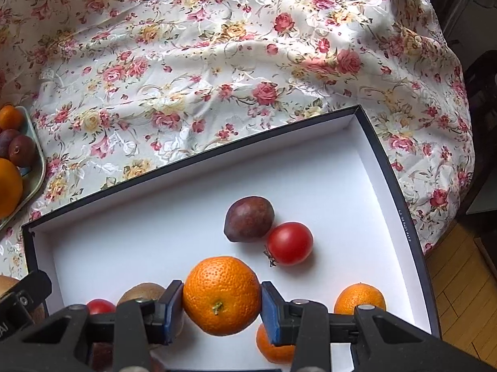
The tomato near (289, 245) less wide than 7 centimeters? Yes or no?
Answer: Yes.
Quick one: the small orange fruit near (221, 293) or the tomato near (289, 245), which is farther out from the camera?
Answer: The tomato.
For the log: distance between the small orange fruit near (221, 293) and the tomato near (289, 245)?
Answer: 11.4 centimeters.
